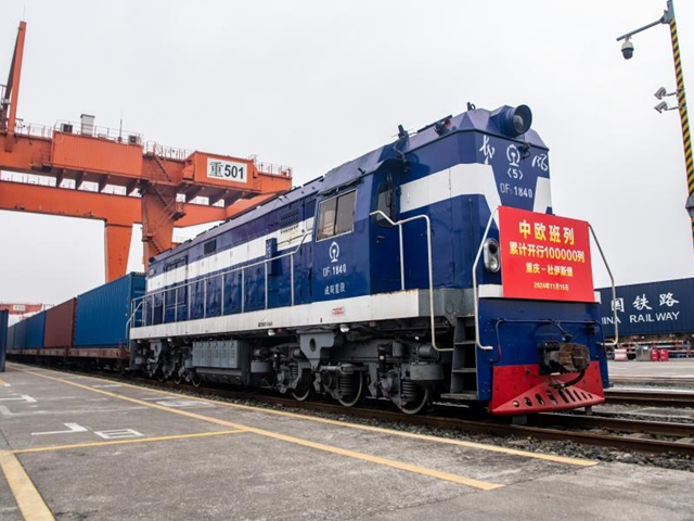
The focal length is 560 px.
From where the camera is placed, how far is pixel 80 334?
23.8m

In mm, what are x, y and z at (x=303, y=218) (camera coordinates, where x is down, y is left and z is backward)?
(-697, 728, -9369)

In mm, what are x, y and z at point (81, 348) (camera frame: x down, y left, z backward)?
(3633, 10887, -23452)

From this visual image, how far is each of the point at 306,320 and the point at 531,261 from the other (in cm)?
345

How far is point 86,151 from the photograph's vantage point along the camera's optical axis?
25671mm

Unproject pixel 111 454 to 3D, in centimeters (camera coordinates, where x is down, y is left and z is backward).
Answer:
(176, 214, -517)

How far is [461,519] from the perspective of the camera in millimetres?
3140

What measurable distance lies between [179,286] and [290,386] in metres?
6.31

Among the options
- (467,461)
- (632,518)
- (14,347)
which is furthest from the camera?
(14,347)

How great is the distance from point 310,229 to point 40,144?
21.1 m

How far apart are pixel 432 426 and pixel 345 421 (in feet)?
3.86

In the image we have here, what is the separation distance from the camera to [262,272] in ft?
34.1

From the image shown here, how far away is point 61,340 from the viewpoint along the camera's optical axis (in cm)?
2751

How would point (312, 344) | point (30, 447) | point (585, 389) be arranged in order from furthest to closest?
point (312, 344) > point (585, 389) > point (30, 447)

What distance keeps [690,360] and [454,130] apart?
2106cm

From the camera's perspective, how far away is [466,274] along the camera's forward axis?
6.56 meters

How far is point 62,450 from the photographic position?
536 centimetres

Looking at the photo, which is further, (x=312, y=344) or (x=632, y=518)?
(x=312, y=344)

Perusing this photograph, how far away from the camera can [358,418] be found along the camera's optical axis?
7.61 metres

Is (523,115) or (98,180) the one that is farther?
(98,180)

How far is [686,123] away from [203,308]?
1014 centimetres

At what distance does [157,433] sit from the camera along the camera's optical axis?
630 cm

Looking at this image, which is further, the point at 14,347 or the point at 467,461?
the point at 14,347
